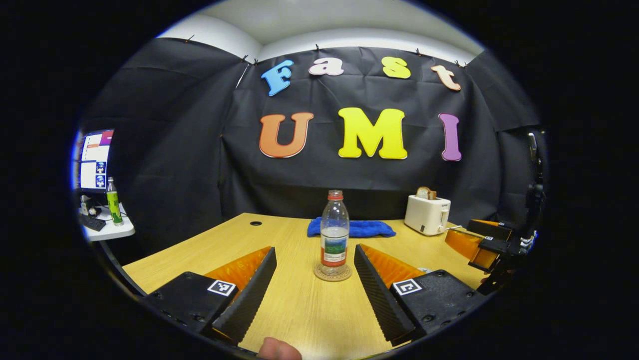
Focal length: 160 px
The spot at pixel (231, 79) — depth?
The spot at pixel (231, 79) sits about 0.741 meters away.
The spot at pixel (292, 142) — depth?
The spot at pixel (292, 142) sits about 0.756 meters away.
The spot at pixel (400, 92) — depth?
The spot at pixel (400, 92) sits about 0.599 meters away.
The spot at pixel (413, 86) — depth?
The spot at pixel (413, 86) sits about 0.573 meters away.
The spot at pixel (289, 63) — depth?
The spot at pixel (289, 63) sits about 0.755 meters away.
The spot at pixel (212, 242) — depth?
The spot at pixel (212, 242) sits about 0.360 meters away.
